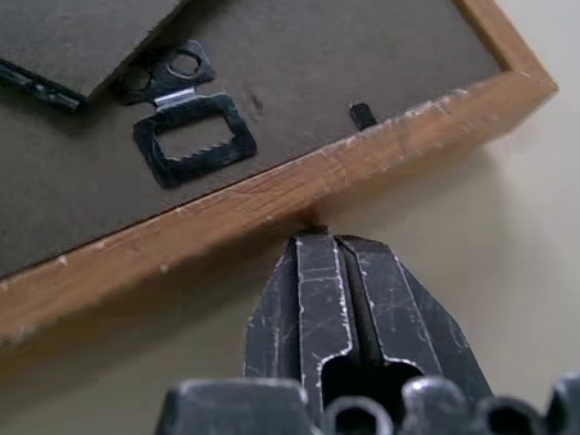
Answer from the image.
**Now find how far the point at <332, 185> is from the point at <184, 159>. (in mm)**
30

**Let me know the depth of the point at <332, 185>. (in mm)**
104

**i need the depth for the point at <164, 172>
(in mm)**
100

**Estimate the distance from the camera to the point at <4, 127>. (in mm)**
97

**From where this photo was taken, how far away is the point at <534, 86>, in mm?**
128

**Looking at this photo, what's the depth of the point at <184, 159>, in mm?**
102

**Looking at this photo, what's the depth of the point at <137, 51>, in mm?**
109

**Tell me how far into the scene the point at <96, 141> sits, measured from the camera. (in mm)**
99

